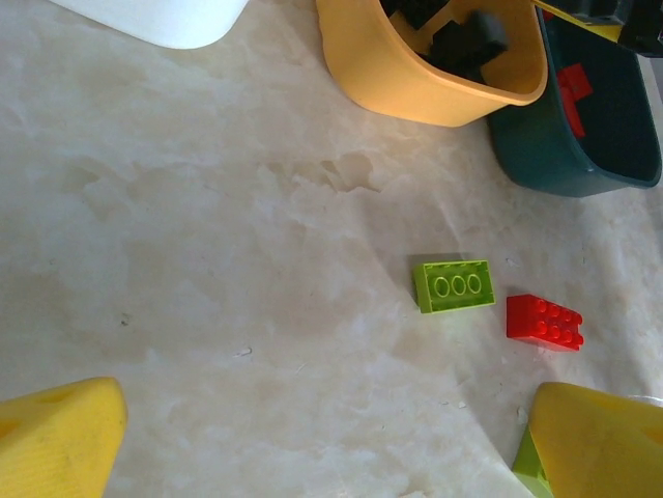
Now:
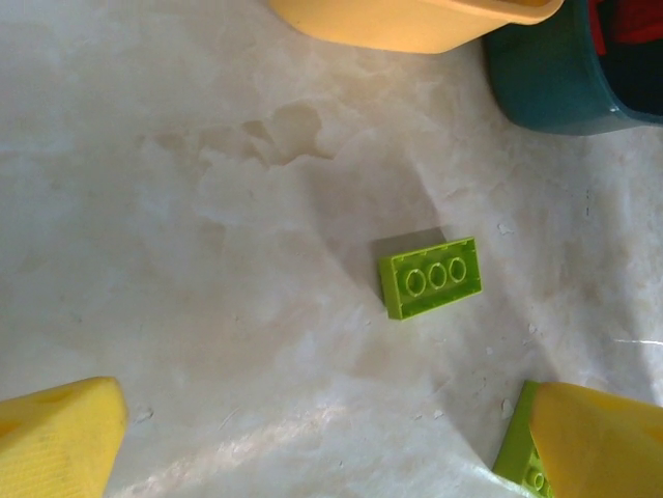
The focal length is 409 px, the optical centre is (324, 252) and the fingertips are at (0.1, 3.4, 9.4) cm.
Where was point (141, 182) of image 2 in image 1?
[256, 190]
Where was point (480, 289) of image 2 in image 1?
[492, 302]
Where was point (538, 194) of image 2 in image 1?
[539, 240]
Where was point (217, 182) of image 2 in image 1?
[302, 197]
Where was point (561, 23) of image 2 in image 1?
[545, 111]
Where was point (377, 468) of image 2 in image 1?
[412, 439]
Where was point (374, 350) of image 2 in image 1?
[409, 338]
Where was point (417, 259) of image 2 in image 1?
[443, 271]
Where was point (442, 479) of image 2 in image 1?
[467, 465]
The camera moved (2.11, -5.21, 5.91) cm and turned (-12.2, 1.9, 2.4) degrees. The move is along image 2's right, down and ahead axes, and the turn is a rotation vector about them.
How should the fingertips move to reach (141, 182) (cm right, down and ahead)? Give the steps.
Same point in image 1: (256, 190)
Lens distortion: small
Without the rotation = (256, 190) rotated by (12.2, -1.9, -2.4) degrees = (233, 99)
Parallax in x = 233 - 141 = 92 px
Pixels from centre = 233 - 324 = -91 px
Depth = (focal length * move right - pixels from centre * move ahead) / parallax = (409 * 2.11 - (-91) * 5.91) / 92 = (862.99 - (-537.81)) / 92 = 1400.8 / 92 = 15.2 cm
Right of the camera = (x - centre x) * depth / focal length = (141 - 324) * 15.2 / 409 = -6.8 cm
Down from the camera = (y - centre y) * depth / focal length = (182 - 252) * 15.2 / 409 = -2.6 cm
From the fingertips = (right, down, depth) - fingertips = (-6.8, -2.6, 15.2) - (0.1, 3.4, 9.4) = (-6.9, -6.0, 5.8) cm
If I closed now, would that point be between the fingertips? no
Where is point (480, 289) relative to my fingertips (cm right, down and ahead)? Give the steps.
Same point in image 1: (492, 302)
Lens distortion: small
Without the rotation = (492, 302) rotated by (12.2, -1.9, -2.4) degrees = (476, 208)
Parallax in y = 208 - 289 = -81 px
Pixels from centre = 208 - 252 = -44 px
Depth = (focal length * move down - pixels from centre * move ahead) / parallax = (409 * (-5.21) - (-44) * 5.91) / (-81) = (-2130.89 - (-260.04)) / (-81) = -1870.85 / (-81) = 23.1 cm
Right of the camera = (x - centre x) * depth / focal length = (480 - 324) * 23.1 / 409 = 8.8 cm
Down from the camera = (y - centre y) * depth / focal length = (289 - 252) * 23.1 / 409 = 2.1 cm
From the fingertips = (right, down, depth) - fingertips = (8.8, 2.1, 23.1) - (0.1, 3.4, 9.4) = (8.7, -1.3, 13.7) cm
If I closed now, would that point be between the fingertips? no
